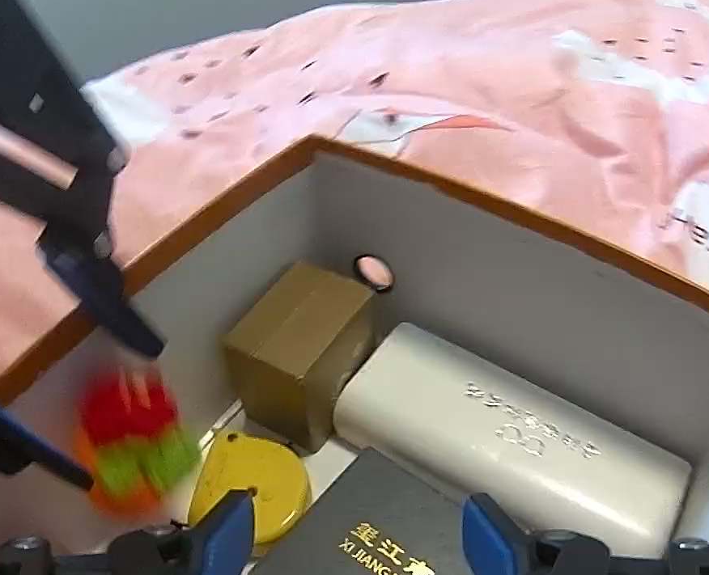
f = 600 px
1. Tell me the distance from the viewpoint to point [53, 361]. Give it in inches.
7.3in
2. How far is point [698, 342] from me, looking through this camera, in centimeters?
20.5cm
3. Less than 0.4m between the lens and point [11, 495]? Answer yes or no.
Yes
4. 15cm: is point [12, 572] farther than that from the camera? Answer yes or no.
No
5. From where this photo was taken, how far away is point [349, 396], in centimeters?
25.8cm
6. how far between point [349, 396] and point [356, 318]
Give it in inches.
1.3in
